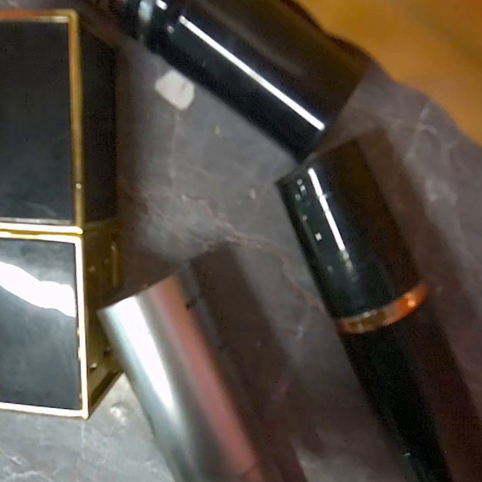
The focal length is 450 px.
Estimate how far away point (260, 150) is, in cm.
10.1
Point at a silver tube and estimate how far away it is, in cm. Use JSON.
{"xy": [161, 330], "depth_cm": 9.0}
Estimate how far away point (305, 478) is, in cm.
11.6
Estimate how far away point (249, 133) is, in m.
0.101
